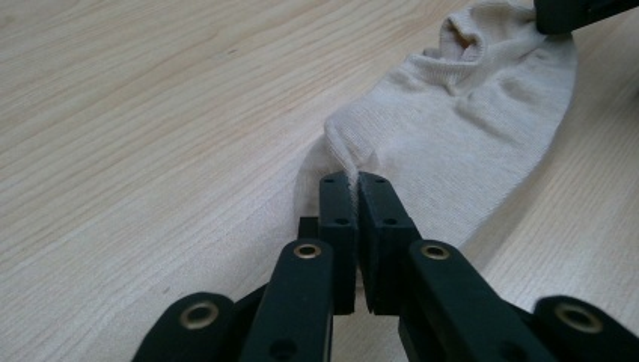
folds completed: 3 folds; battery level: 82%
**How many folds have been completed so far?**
3 folds have been completed so far.

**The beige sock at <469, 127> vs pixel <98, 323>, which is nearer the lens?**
pixel <98, 323>

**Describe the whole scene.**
A black gripper reaches in from the bottom of the photo and pinches a light, knitted piece of fabric that looks like a sock. The fabric lies over a pale surface with a wood grain pattern. Another black part, perhaps of a second gripper, is at the fabric's far end in the top right.

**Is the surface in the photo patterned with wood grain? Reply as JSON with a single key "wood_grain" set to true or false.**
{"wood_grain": true}

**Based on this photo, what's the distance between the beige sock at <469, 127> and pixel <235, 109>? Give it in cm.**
12.2 centimetres

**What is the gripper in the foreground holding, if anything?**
A light-coloured knitted cloth, likely a sock

